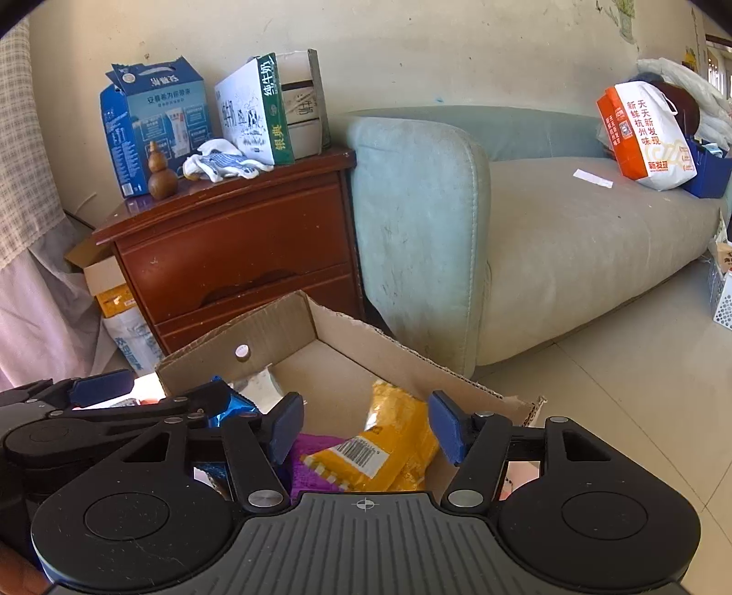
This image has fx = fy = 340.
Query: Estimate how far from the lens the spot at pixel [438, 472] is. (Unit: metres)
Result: 0.243 metres from the camera.
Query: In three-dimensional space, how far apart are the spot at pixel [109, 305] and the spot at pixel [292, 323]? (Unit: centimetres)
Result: Approximately 57.2 centimetres.
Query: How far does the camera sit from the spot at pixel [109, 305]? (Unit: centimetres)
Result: 63.6 centimetres.
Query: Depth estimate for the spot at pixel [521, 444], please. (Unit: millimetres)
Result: Its depth is about 82 millimetres.
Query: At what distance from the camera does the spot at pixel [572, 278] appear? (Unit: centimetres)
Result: Estimated at 50.2 centimetres.
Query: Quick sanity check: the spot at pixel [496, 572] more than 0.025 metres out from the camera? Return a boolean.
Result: True
